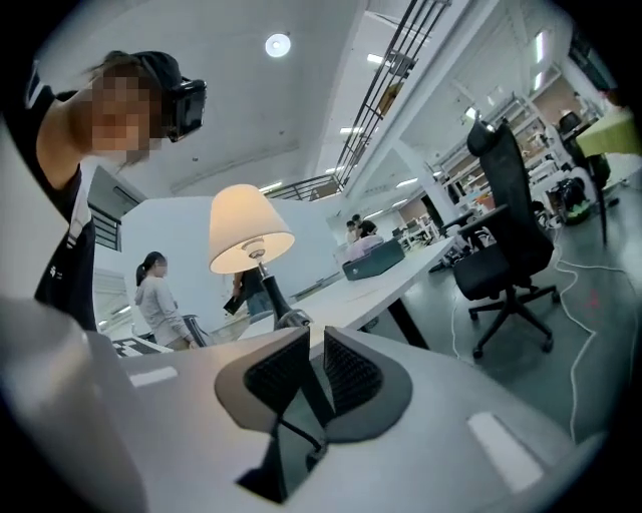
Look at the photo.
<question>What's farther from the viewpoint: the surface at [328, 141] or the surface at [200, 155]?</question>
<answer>the surface at [328, 141]</answer>
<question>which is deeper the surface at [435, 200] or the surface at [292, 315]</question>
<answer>the surface at [435, 200]</answer>
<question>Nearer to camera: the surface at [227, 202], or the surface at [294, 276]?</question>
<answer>the surface at [227, 202]</answer>
